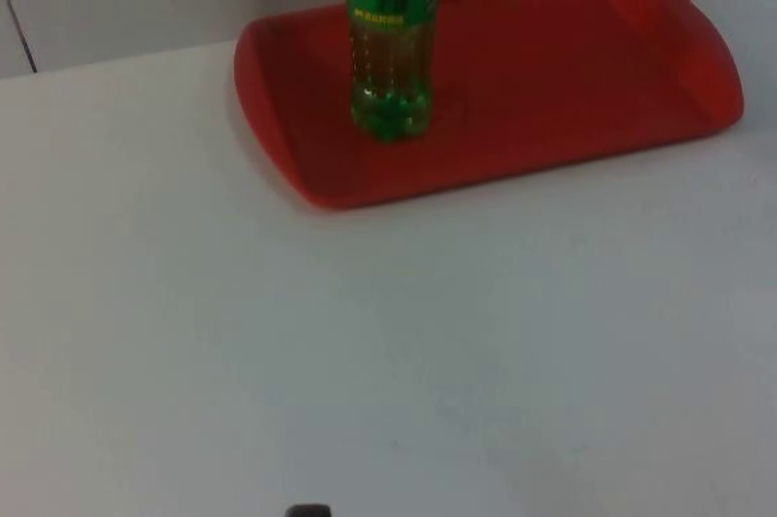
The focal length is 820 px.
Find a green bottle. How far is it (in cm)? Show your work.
Position in the image: (392, 34)
Endpoints: (352, 70), (429, 70)
Span in the image = 429 - 352 = 77 px
Actual span ~ 5.6 cm
Distance = focal length * actual span / span in the image = 820 * 5.6 / 77 = 59.6 cm
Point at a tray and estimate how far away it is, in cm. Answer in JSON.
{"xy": [546, 83], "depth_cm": 66.7}
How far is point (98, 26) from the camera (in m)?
0.681
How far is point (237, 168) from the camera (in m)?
0.615
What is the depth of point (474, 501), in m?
0.436
